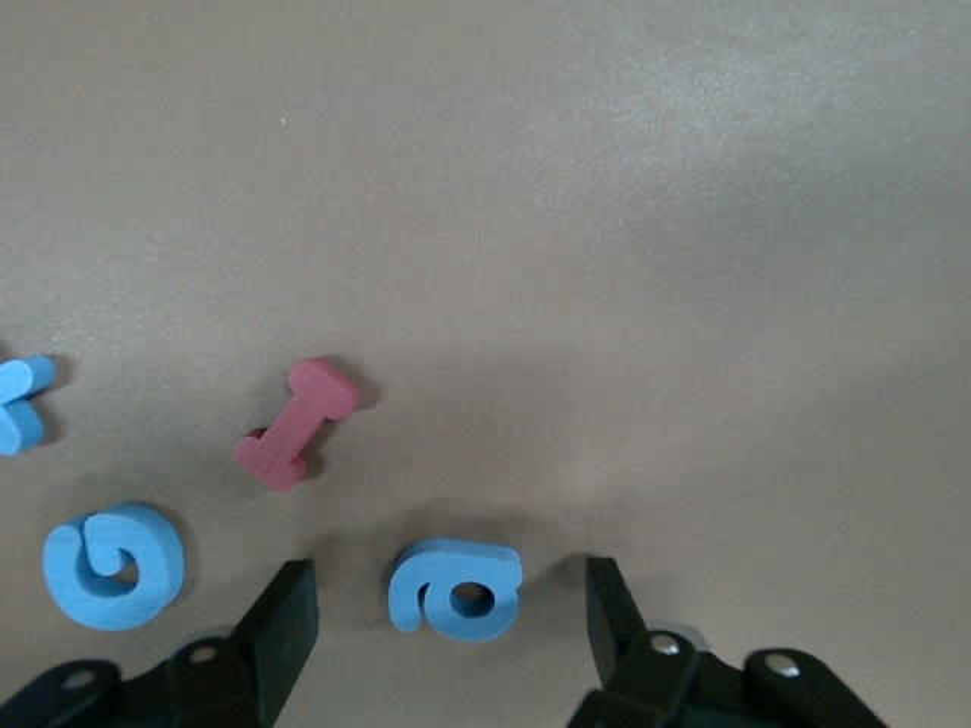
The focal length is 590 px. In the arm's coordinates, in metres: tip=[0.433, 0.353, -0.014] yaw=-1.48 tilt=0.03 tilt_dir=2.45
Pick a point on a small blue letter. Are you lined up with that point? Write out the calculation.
Small blue letter: pixel (455, 587)
Going straight down, the gripper lands at: (450, 579)
Offset right in the picture ≈ 0.002 m
Offset up in the picture ≈ 0.003 m
Picture right, in the arm's axes = (cos(yaw), sin(yaw)) = (cos(-1.48), sin(-1.48)) = (0.091, -0.996)
Picture up, in the arm's axes = (-sin(yaw), cos(yaw)) = (0.996, 0.091)
Move = offset right × picture right + offset up × picture up = 0.002 × (0.091, -0.996) + 0.003 × (0.996, 0.091) = (0.003, -0.002) m
Goal = tip + move = (0.433, 0.353) + (0.003, -0.002) = (0.436, 0.351) m
Distance to move = √(0.003² + (-0.002)²) = 0.004 m
Lined up (within 0.02 m)? 0.004 < 0.02, so yes
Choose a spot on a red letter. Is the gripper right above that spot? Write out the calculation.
Red letter: pixel (299, 426)
Going straight down, the gripper lands at: (450, 579)
Offset right in the picture ≈ -0.035 m
Offset up in the picture ≈ 0.048 m
Picture right, in the arm's axes = (cos(yaw), sin(yaw)) = (cos(-1.48), sin(-1.48)) = (0.091, -0.996)
Picture up, in the arm's axes = (-sin(yaw), cos(yaw)) = (0.996, 0.091)
Move = offset right × picture right + offset up × picture up = -0.035 × (0.091, -0.996) + 0.048 × (0.996, 0.091) = (0.045, 0.039) m
Goal = tip + move = (0.433, 0.353) + (0.045, 0.039) = (0.478, 0.392) m
Distance to move = √(0.045² + 0.039²) = 0.060 m
Lined up (within 0.02 m)? 0.060 ≥ 0.02, so no
